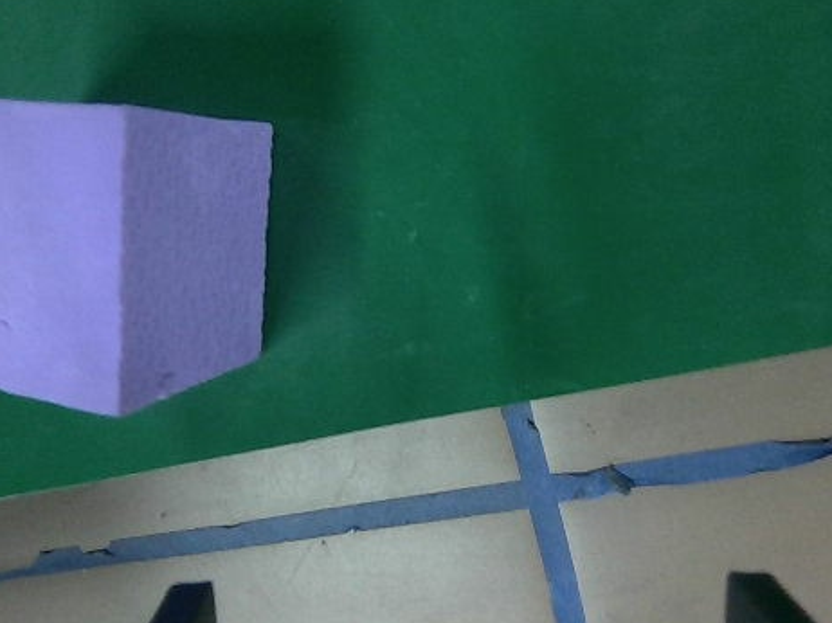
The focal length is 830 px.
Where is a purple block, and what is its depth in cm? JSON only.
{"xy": [78, 243], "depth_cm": 16.4}
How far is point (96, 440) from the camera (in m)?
0.244
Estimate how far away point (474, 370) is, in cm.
20.7
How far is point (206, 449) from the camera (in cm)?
23.4
